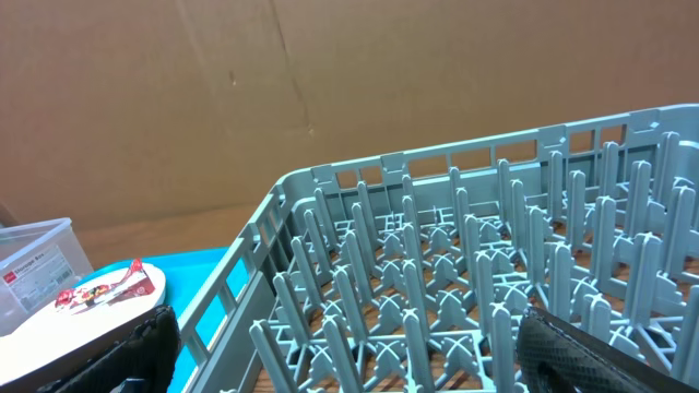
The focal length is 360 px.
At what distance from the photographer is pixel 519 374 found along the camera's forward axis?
234 mm

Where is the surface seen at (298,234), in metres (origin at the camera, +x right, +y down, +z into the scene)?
(-0.064, 0.052, 0.477)

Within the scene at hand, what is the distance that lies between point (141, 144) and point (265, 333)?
574 millimetres

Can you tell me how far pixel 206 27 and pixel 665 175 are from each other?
2.079ft

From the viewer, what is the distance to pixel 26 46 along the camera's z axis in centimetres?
61.1

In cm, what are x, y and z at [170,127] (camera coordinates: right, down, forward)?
(-31.8, -12.3, 64.0)

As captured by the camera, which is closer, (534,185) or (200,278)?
(534,185)

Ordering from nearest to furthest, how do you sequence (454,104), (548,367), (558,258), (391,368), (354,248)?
(548,367) → (558,258) → (391,368) → (354,248) → (454,104)

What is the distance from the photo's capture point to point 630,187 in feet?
1.065

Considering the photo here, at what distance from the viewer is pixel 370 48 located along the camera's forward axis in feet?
1.749

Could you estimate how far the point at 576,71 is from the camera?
50.7 cm

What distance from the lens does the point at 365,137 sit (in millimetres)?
598

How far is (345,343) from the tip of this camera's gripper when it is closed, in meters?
0.153

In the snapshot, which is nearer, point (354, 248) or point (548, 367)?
point (548, 367)

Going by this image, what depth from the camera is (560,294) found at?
0.252 m

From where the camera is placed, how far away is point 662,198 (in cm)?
37.7

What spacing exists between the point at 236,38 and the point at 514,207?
47.2cm

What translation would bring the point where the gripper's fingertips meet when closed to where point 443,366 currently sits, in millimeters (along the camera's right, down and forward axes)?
(76, 98, 179)

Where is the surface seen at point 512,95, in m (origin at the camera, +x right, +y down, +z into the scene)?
(0.252, -0.151, 0.534)

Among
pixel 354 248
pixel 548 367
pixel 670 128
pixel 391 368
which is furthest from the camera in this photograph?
pixel 670 128

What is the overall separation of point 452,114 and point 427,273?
0.951 feet

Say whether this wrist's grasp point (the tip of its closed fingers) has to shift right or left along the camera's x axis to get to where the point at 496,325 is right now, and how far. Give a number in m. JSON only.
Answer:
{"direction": "right", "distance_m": 0.087}

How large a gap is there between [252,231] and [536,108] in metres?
0.456

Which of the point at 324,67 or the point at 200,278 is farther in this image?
the point at 324,67

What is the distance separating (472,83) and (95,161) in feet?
2.362

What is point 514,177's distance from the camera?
426 millimetres

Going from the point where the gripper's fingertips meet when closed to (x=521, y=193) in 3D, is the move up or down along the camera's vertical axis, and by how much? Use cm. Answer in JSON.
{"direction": "up", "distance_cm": 3.6}
